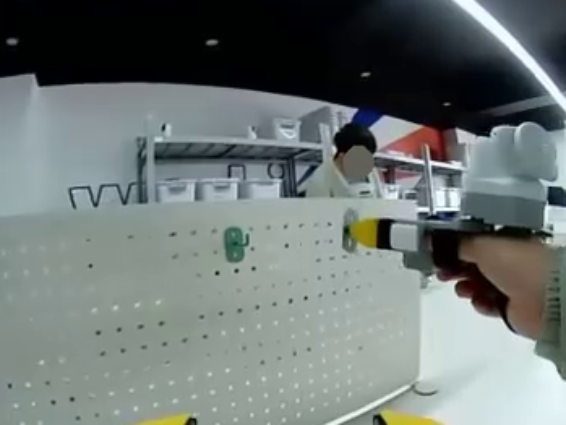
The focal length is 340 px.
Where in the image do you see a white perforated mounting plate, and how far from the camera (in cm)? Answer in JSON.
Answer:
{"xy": [195, 339], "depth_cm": 38.6}

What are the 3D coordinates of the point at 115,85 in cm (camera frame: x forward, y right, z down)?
(267.9, -147.6, -118.5)

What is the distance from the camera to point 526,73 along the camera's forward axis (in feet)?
10.570

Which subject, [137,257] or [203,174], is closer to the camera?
[137,257]

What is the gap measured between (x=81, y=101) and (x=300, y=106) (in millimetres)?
2235

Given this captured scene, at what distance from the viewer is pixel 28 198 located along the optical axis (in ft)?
6.901

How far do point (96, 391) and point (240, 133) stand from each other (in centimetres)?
309.4

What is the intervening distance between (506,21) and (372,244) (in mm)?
3396

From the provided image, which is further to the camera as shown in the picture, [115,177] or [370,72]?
[370,72]

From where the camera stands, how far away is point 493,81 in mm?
3484

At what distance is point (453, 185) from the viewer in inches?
174.55

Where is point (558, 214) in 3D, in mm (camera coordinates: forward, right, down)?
(4152, 4355, -132)

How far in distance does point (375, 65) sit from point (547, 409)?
3.411 metres

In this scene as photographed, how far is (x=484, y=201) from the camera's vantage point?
210 millimetres

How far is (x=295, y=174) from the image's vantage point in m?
3.499

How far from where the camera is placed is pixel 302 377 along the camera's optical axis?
45.8 cm

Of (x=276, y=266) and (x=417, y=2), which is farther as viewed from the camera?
(x=417, y=2)

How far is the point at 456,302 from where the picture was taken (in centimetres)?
120.8
